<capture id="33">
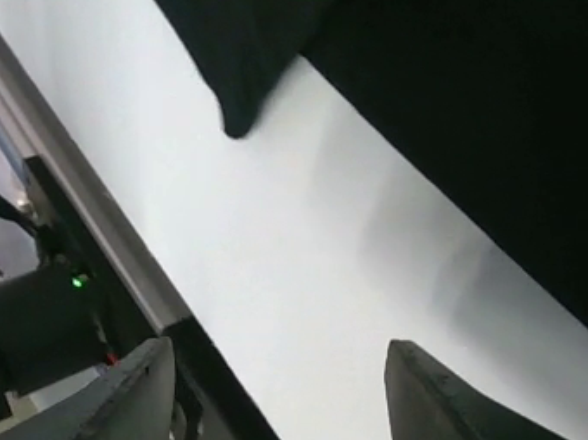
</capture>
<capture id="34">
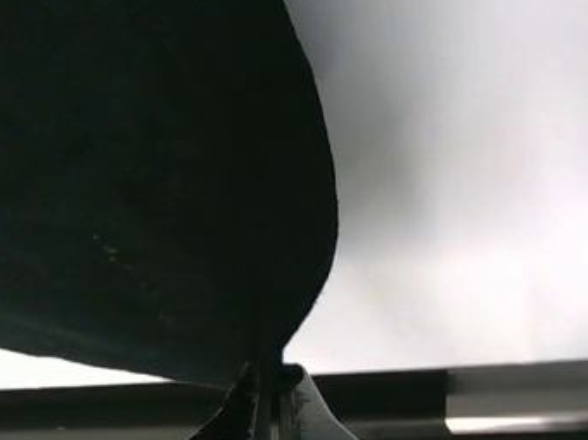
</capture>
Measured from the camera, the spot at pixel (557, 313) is 17 cm away.
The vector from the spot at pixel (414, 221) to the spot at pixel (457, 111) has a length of 3 cm.
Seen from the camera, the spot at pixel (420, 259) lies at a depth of 17 cm.
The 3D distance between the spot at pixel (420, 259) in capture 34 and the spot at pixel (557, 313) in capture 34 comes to 4 cm.
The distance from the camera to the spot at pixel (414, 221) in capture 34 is 16 cm.
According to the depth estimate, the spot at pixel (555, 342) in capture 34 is 18 cm from the camera.
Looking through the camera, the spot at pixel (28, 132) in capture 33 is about 39 cm away.
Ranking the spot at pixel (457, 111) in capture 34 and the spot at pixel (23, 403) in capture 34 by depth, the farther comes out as the spot at pixel (23, 403) in capture 34.
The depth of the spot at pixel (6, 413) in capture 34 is 25 cm.
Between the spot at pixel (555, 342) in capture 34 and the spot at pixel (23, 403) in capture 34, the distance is 19 cm.
